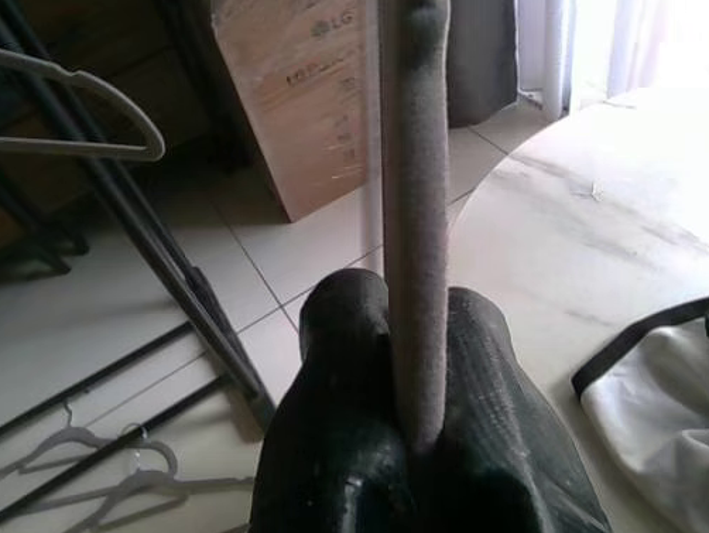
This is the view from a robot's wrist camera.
the spot at (630, 505) depth value (centimeters) = 32.9
the spot at (537, 184) z-depth (centimeters) = 48.3
range the spot at (630, 505) to the spot at (113, 433) (centimeters) = 78.9
the spot at (113, 433) depth from viewpoint (centimeters) = 89.7
